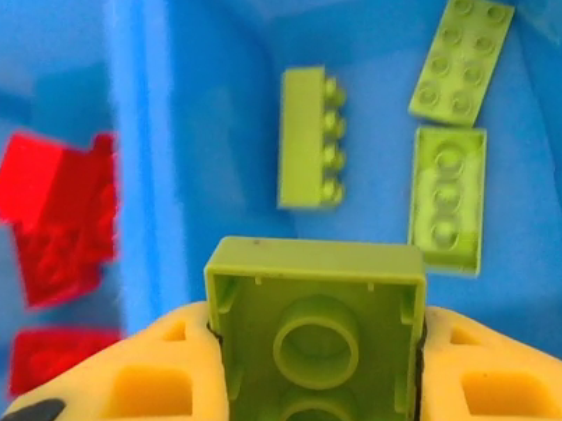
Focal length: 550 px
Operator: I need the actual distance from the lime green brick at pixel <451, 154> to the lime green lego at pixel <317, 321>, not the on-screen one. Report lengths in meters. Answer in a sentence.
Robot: The lime green brick at pixel <451, 154> and the lime green lego at pixel <317, 321> sit about 0.182 m from each other.
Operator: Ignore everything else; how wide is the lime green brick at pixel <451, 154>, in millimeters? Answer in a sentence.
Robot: From the image, the width of the lime green brick at pixel <451, 154> is estimated at 32 mm.
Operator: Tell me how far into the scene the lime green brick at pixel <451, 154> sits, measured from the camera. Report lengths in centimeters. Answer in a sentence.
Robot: The camera is separated from the lime green brick at pixel <451, 154> by 25.1 cm.
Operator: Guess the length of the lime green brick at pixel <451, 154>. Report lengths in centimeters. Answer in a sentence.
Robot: At its longest, the lime green brick at pixel <451, 154> measures roughly 6.3 cm.
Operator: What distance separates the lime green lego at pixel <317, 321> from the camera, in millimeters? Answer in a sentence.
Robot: The range from the camera to the lime green lego at pixel <317, 321> is 79 mm.
